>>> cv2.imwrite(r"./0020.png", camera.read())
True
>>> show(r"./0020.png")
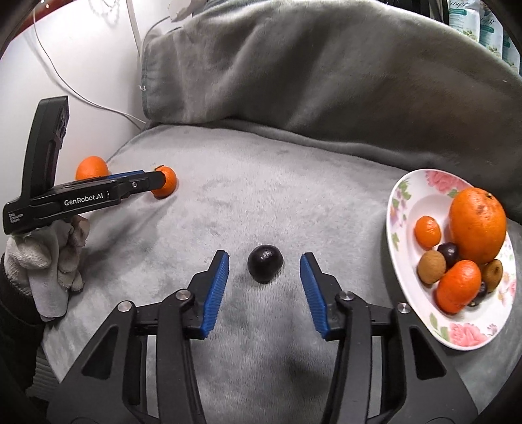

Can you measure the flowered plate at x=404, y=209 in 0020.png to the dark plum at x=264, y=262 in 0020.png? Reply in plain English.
That's roughly 12.4cm.

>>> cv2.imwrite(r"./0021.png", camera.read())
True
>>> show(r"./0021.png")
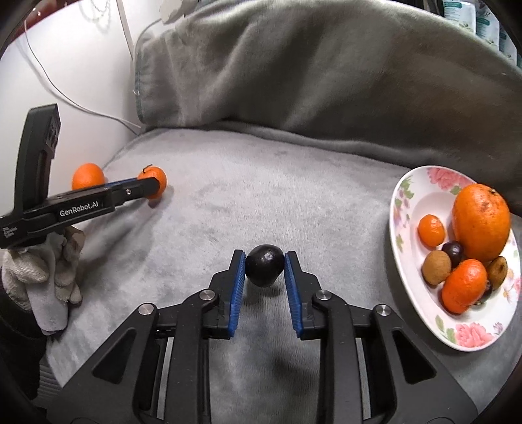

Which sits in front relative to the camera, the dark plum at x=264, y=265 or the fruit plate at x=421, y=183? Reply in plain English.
The dark plum sits closer.

